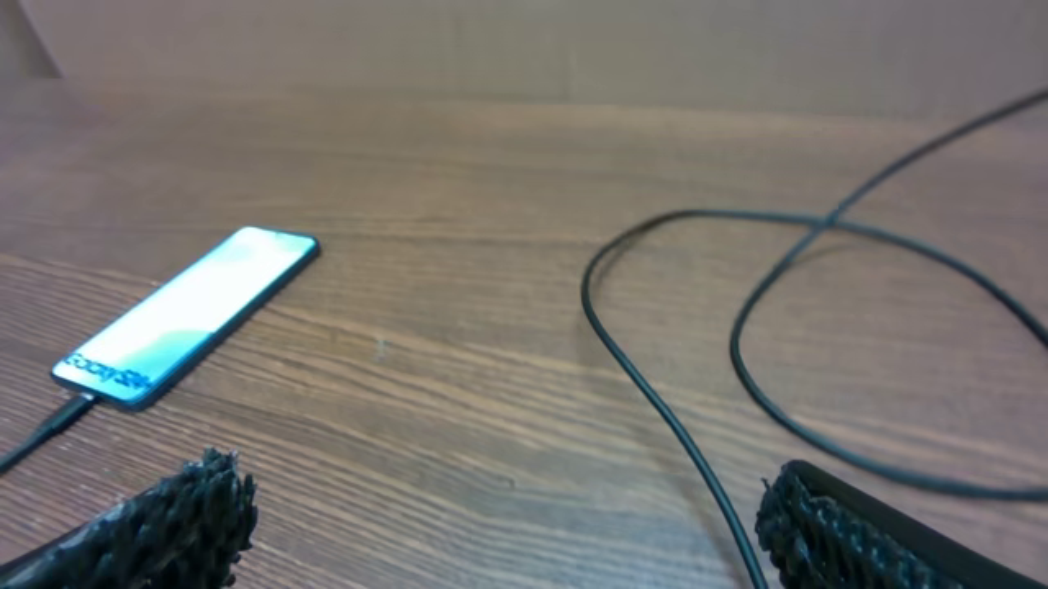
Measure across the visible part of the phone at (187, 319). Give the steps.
Actual size ≈ 15.7 cm
Endpoints: (92, 391), (301, 235)
Size in pixels = √((301 - 92)² + (391 - 235)²) = 261 px
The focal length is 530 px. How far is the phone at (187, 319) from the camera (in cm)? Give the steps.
Depth = focal length · actual size / size in pixels = 530 · 15.7 / 261 = 31.9 cm
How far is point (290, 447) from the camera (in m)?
0.26
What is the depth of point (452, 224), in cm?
40.4
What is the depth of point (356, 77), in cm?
65.1
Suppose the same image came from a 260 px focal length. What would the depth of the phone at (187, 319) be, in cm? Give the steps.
Depth = focal length · actual size / size in pixels = 260 · 15.7 / 261 = 15.6 cm
